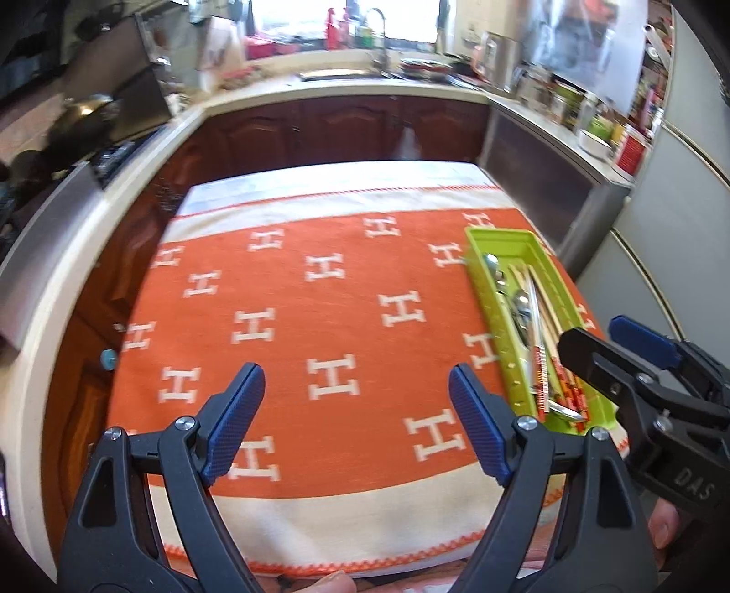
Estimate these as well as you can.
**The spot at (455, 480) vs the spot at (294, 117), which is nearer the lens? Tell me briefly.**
The spot at (455, 480) is in front.

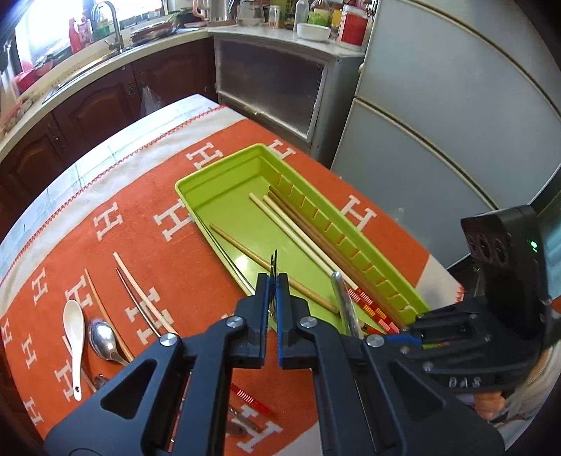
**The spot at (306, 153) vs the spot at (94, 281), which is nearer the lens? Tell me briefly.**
The spot at (94, 281) is in front.

